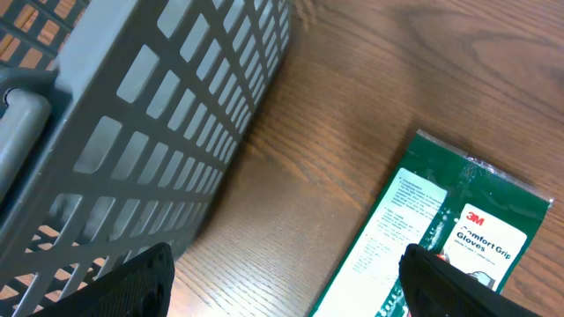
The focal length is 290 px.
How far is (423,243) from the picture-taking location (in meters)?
0.279

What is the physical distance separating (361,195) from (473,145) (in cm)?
14.2

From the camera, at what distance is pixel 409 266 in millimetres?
89

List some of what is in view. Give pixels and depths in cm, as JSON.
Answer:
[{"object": "grey basket", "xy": [159, 132], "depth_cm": 17.8}]

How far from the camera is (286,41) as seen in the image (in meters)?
0.365

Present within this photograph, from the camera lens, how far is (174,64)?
16.2cm

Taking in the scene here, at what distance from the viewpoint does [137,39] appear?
4.87 inches

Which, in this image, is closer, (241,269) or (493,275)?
(493,275)

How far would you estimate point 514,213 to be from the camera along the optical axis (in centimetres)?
27.2

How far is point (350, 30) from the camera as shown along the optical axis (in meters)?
0.382

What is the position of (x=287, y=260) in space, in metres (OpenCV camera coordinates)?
(0.004, 0.117, 0.330)

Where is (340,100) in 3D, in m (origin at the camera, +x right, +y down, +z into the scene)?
(0.071, -0.074, 0.362)

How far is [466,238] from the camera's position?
27.2 centimetres

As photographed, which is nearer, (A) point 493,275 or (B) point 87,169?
(B) point 87,169

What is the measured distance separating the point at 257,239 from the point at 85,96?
0.262 meters

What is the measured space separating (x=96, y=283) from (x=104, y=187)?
0.097 meters

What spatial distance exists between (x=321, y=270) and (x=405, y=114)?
0.212 m

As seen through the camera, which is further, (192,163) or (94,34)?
(192,163)
